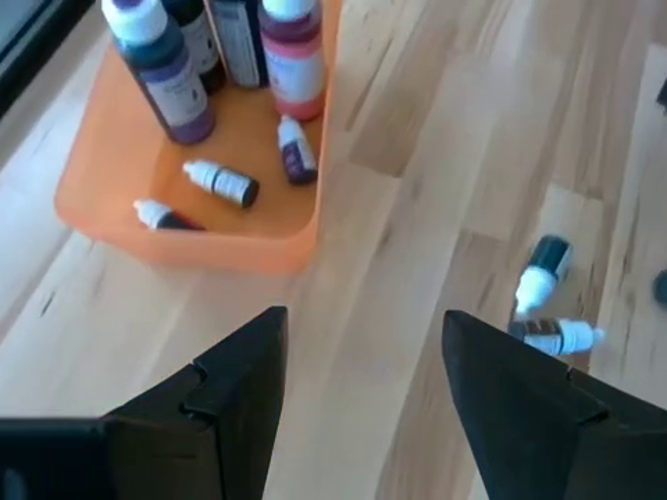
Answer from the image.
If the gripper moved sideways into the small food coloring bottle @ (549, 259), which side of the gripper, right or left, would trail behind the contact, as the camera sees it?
left
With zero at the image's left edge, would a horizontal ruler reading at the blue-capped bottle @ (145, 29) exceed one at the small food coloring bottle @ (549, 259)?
no
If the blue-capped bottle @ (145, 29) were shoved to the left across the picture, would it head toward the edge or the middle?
the edge
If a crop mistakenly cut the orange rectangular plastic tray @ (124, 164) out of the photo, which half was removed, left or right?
left
